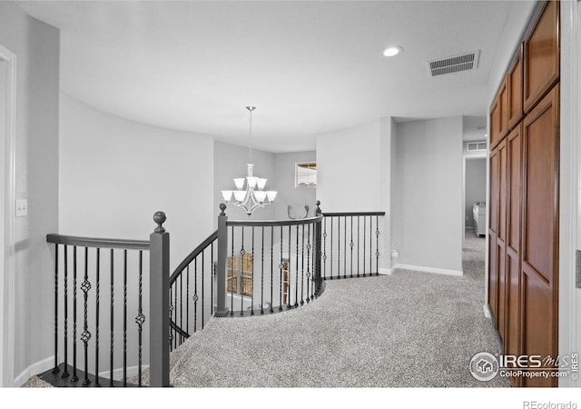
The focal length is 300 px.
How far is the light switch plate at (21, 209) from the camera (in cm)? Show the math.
Endpoints: (21, 198), (21, 216)
True size ≈ 12.0 cm
Apparent size = 216 - 198 = 18 px
Distance = focal length × true size / apparent size = 300 × 12.0 / 18 = 200.0 cm
